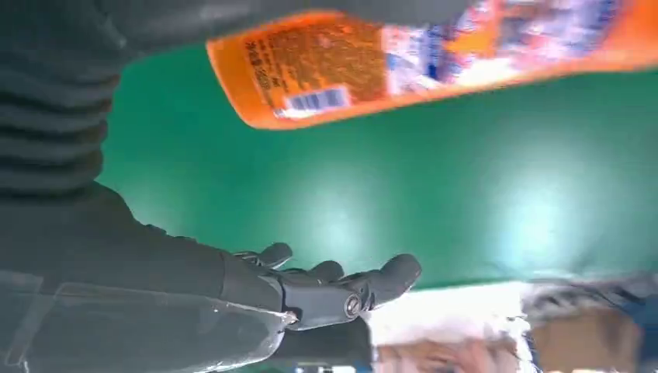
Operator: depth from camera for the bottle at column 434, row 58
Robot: ~15 cm
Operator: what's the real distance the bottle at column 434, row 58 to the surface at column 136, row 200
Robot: ~38 cm
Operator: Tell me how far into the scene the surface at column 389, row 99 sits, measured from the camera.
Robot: ~17 cm
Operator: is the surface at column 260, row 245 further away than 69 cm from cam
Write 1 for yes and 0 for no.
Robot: 0
